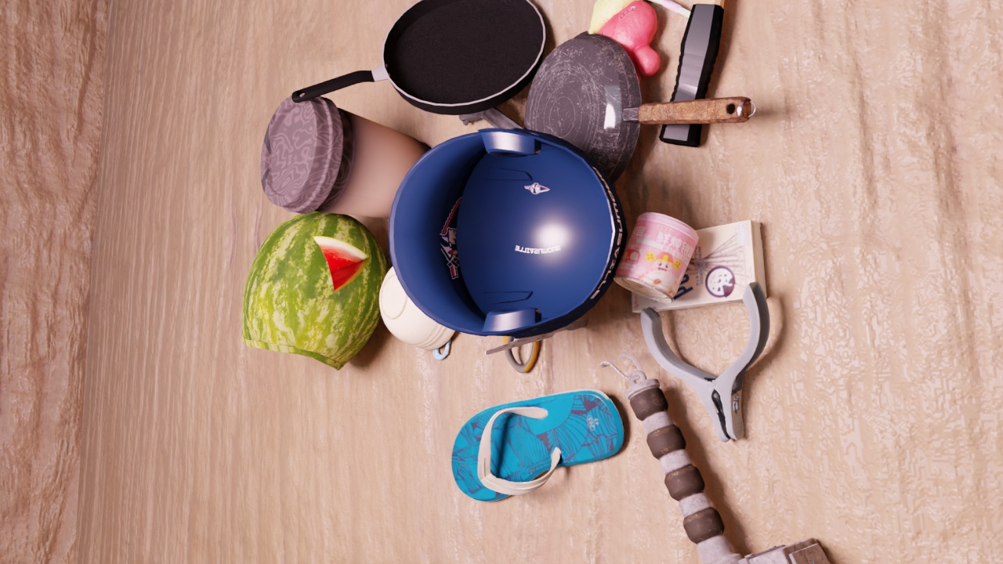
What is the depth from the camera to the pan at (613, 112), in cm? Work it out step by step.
Edge pixels: (561, 43), (742, 122)
Physical size across the view ≈ 22.7 cm
Size in the image = √((742 − 561)² + (122 − 43)²) = 197 px
Focal length ≈ 720 px
Distance from the camera = focal length × physical size ÷ size in the image = 720 × 22.7 ÷ 197 = 83.0 cm
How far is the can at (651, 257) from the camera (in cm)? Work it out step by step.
Edge pixels: (672, 217), (639, 296)
Physical size across the view ≈ 8.9 cm
Size in the image = √((672 − 639)² + (296 − 217)²) = 86 px
Distance from the camera = focal length × physical size ÷ size in the image = 720 × 8.9 ÷ 86 = 74.5 cm
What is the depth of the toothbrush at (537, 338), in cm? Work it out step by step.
Edge pixels: (485, 353), (588, 320)
Physical size across the view ≈ 12.4 cm
Size in the image = √((588 − 485)² + (353 − 320)²) = 108 px
Distance from the camera = focal length × physical size ÷ size in the image = 720 × 12.4 ÷ 108 = 82.7 cm
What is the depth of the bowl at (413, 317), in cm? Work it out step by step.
Edge pixels: (381, 282), (443, 346)
Physical size across the view ≈ 13.2 cm
Size in the image = √((443 − 381)² + (346 − 282)²) = 89 px
Distance from the camera = focal length × physical size ÷ size in the image = 720 × 13.2 ÷ 89 = 106.8 cm
